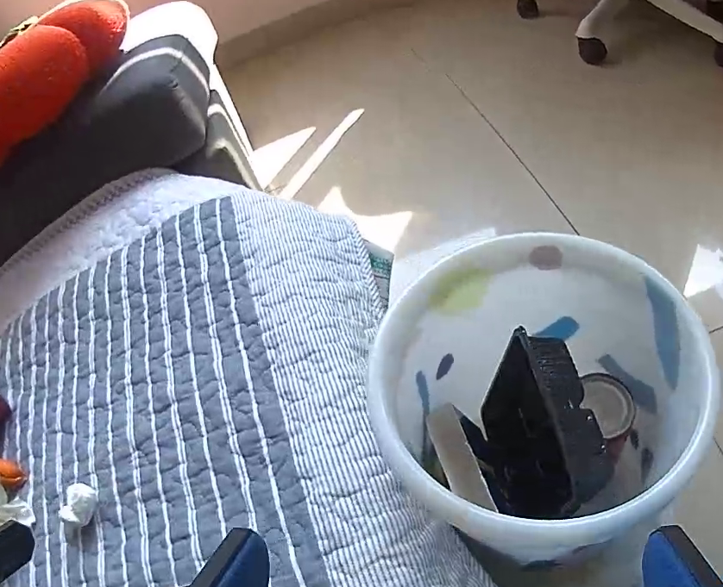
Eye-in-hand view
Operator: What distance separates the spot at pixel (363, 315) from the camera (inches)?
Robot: about 15.8 inches
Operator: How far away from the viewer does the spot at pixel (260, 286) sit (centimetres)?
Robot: about 40.8 centimetres
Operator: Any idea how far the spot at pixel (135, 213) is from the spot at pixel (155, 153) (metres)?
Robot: about 0.115 metres
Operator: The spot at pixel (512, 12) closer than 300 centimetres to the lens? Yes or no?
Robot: yes
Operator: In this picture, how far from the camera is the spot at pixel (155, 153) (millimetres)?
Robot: about 619 millimetres
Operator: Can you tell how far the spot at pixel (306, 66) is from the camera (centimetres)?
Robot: about 133.6 centimetres
